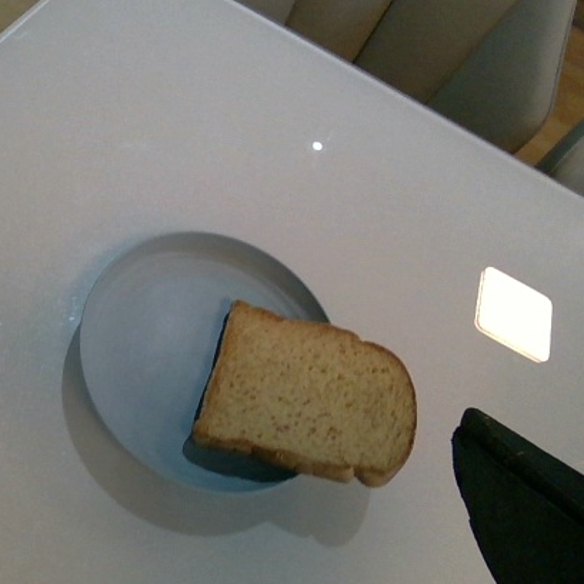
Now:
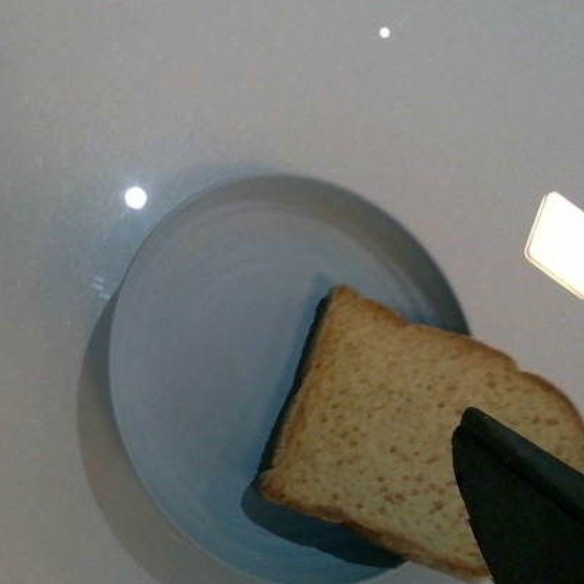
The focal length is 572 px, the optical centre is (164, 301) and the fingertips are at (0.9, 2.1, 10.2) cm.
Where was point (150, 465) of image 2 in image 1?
[117, 429]
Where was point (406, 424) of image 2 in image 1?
[287, 382]
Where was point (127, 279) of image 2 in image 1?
[88, 306]
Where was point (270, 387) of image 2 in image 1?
[196, 372]
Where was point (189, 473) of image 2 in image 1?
[144, 433]
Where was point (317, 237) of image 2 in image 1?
[220, 272]
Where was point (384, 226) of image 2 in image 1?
[264, 261]
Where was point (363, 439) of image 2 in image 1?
[259, 394]
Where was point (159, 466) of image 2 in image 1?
[123, 429]
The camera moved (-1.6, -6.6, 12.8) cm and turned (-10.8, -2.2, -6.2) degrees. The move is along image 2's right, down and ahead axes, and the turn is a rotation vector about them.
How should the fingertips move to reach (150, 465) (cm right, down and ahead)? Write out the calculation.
In image 1: (117, 429)
Lens distortion: small
Corrected for the turn = (117, 429) rotated by (10.8, 2.2, 6.2) degrees = (132, 315)
Shift in y = 315 − 465 = -150 px
Pixels from centre = 315 − 301 = 14 px
Depth = (focal length × move down − pixels from centre × move ahead) ÷ shift = (572 × (-6.6) − 14 × 12.8) ÷ (-150) = (-3775.2 − 179.2) ÷ (-150) = -3954.4 ÷ (-150) = 26.4 cm
Right of the camera = (x − centre x) × depth ÷ focal length = (150 − 164) × 26.4 ÷ 572 = -0.6 cm
Down from the camera = (y − centre y) × depth ÷ focal length = (465 − 301) × 26.4 ÷ 572 = 7.6 cm
Offset = (right, down, depth) − fingertips = (-0.6, 7.6, 26.4) − (0.9, 2.1, 10.2) = (-1.5, 5.5, 16.2) cm
Between the fingers? no
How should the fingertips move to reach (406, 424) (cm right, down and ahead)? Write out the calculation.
In image 1: (287, 382)
Lens distortion: small
Corrected for the turn = (287, 382) rotated by (10.8, 2.2, 6.2) degrees = (305, 288)
Shift in y = 288 − 424 = -136 px
Pixels from centre = 288 − 301 = -13 px
Depth = (focal length × move down − pixels from centre × move ahead) ÷ shift = (572 × (-6.6) − (-13) × 12.8) ÷ (-136) = (-3775.2 − (-166.4)) ÷ (-136) = -3608.8 ÷ (-136) = 26.5 cm
Right of the camera = (x − centre x) × depth ÷ focal length = (406 − 164) × 26.5 ÷ 572 = 11.2 cm
Down from the camera = (y − centre y) × depth ÷ focal length = (424 − 301) × 26.5 ÷ 572 = 5.7 cm
Offset = (right, down, depth) − fingertips = (11.2, 5.7, 26.5) − (0.9, 2.1, 10.2) = (10.3, 3.6, 16.3) cm
Between the fingers? no
